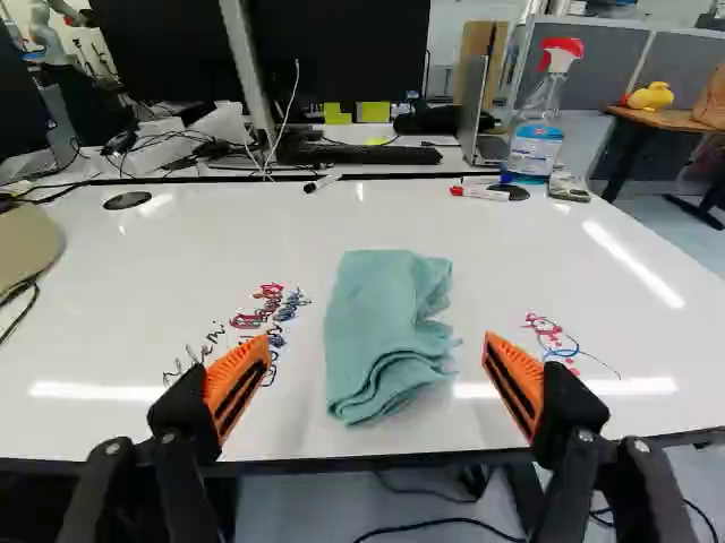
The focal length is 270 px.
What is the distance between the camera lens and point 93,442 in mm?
215

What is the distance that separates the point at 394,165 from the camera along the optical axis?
72.8 cm

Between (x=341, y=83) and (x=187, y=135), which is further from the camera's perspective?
(x=187, y=135)

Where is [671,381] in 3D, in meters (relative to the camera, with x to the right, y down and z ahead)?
(0.290, 0.098, 0.253)

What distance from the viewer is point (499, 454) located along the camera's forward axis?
21.3 cm

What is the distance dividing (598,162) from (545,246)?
2.40m

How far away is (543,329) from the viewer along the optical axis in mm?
305

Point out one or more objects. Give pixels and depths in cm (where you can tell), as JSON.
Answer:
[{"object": "smaller scribble", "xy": [553, 339], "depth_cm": 29.4}, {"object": "spray bottle", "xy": [535, 147], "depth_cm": 58.7}, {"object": "monitor", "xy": [351, 51], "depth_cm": 55.1}, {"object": "larger scribble", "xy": [270, 308], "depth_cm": 33.3}, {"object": "white table", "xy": [204, 249], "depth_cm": 43.2}, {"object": "green towel", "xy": [385, 306]}]

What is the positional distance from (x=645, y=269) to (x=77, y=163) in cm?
130.6

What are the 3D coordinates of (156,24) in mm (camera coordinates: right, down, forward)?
(-395, -473, 474)

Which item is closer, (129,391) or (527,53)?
(129,391)

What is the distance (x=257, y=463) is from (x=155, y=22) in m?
0.74

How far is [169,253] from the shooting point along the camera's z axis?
422 millimetres

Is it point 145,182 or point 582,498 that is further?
point 145,182

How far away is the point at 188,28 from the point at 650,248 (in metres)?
0.90

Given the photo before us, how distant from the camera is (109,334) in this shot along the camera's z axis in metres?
0.30

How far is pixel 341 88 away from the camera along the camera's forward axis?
1.939 ft

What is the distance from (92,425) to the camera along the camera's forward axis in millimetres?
225
